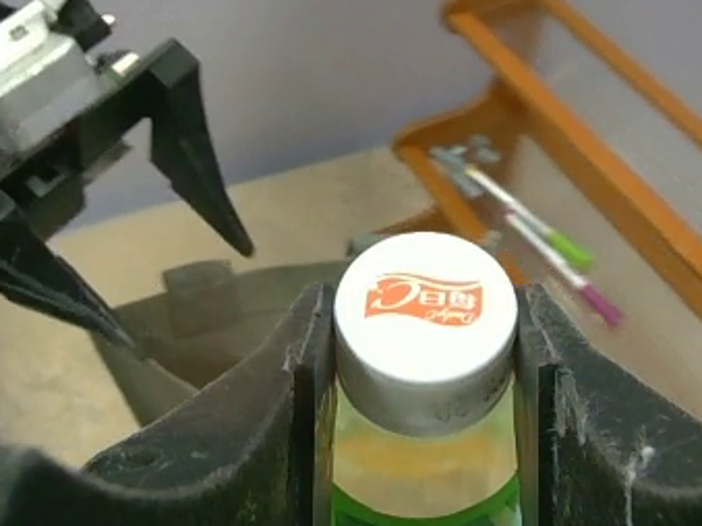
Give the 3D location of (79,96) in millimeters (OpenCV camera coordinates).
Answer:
(-105, -65, 324)

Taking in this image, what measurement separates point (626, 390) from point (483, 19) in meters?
0.622

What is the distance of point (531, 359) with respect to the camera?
111mm

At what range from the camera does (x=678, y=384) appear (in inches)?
23.49

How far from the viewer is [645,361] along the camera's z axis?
0.608 m

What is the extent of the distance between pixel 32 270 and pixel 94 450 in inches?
16.17

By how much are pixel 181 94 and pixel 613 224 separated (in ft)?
1.444

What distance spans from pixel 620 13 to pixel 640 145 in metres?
0.328

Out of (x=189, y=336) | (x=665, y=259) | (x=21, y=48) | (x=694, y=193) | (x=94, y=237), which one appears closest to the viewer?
(x=21, y=48)

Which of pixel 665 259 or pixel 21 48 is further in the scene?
pixel 665 259

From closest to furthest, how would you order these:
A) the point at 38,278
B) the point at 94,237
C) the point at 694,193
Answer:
the point at 38,278 → the point at 694,193 → the point at 94,237

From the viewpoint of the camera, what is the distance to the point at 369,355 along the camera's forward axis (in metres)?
0.108

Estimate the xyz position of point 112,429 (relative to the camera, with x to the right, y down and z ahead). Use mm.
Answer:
(-210, 147, 758)

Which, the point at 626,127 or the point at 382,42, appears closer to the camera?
the point at 626,127

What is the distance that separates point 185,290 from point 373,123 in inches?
22.49

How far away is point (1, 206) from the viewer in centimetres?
34.2

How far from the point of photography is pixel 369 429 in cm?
8.5

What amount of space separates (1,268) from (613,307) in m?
0.444

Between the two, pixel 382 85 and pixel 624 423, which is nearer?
pixel 624 423

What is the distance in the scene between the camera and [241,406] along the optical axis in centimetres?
9.0

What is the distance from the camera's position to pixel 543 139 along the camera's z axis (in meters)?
0.758

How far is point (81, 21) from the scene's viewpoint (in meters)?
0.306

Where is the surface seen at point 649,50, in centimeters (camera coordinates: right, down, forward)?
(32.0, -22.8, 83.4)
